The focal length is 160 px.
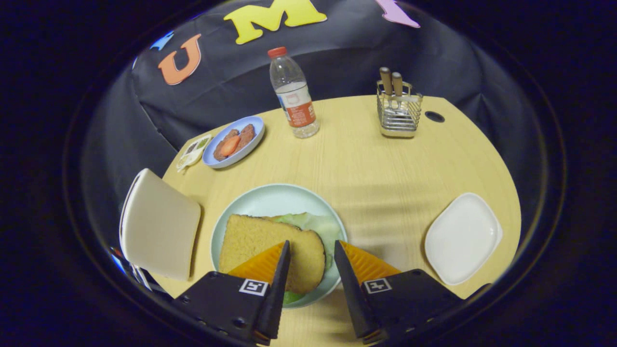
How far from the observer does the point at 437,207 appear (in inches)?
6.72

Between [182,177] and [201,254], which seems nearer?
[201,254]

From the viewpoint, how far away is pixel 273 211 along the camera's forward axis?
22.9 centimetres

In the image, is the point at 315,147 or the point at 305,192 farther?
the point at 315,147

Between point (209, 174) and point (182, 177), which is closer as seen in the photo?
point (209, 174)

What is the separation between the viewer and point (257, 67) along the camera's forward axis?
16.68 inches

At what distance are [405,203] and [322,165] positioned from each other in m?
0.162

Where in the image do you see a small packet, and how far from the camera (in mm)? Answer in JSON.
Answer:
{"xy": [193, 152], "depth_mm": 431}

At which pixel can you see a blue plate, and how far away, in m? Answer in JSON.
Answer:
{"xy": [255, 127], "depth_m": 0.412}

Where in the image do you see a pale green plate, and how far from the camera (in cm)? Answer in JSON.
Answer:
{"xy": [270, 195], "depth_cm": 23.9}

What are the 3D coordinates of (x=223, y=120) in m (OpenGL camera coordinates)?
(-0.437, 0.313, -0.618)

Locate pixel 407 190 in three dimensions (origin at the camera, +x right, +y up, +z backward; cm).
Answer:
(14.5, -2.5, -20.6)

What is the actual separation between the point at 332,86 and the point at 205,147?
0.539m

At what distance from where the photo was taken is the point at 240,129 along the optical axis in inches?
17.14

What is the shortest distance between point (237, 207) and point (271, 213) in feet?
0.207

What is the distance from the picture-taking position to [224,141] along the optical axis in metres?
0.395

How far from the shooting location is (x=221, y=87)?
1.548 ft

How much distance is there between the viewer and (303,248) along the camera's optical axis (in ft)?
0.517

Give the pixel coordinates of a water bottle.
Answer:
(294, 96)

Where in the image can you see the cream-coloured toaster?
(159, 227)

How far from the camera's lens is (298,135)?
0.337 metres

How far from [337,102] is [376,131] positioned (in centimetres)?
20.9
